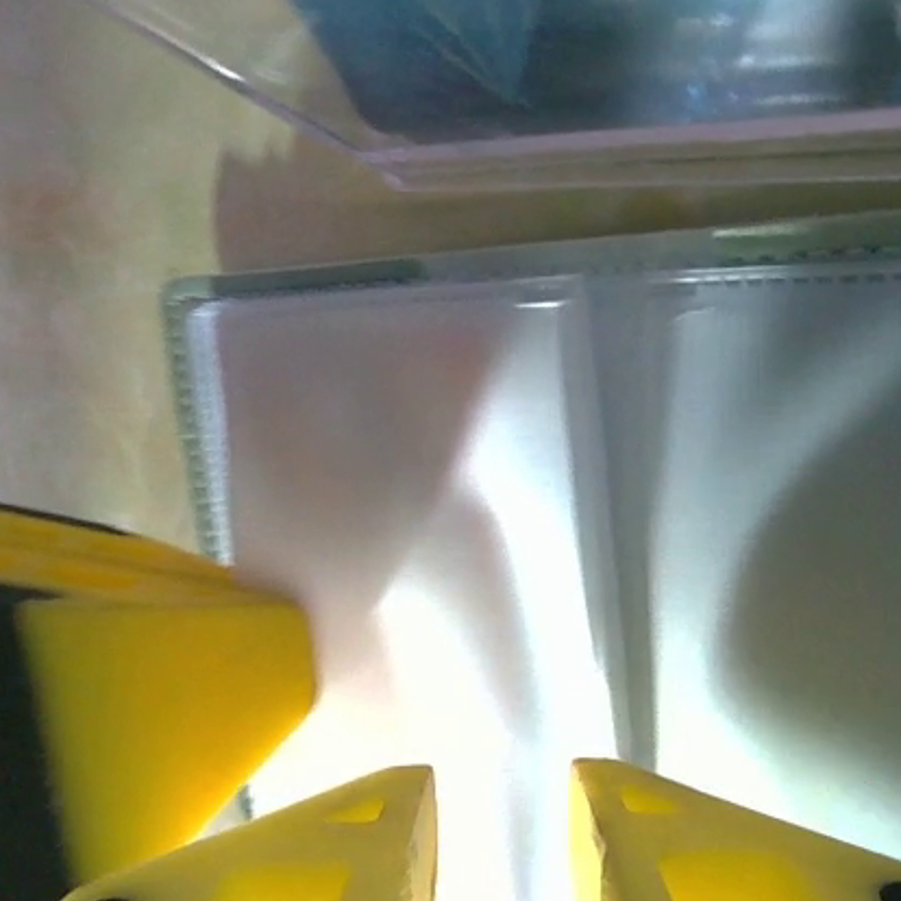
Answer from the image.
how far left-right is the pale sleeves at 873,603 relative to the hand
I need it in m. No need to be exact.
About 0.03 meters right.
